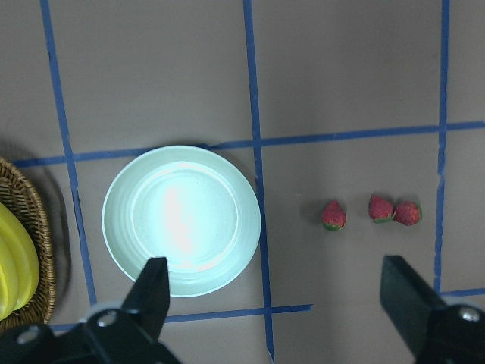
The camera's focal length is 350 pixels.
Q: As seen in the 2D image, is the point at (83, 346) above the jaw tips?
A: no
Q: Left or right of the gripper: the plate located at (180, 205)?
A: left
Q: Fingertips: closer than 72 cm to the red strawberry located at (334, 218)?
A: yes
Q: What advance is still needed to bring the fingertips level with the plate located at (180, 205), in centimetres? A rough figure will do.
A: 29 cm
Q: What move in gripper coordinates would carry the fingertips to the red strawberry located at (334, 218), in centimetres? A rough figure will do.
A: right: 9 cm, down: 7 cm and forward: 28 cm
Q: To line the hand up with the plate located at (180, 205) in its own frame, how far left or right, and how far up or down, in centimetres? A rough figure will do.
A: left: 11 cm and down: 5 cm
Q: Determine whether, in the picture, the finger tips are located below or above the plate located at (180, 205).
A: below
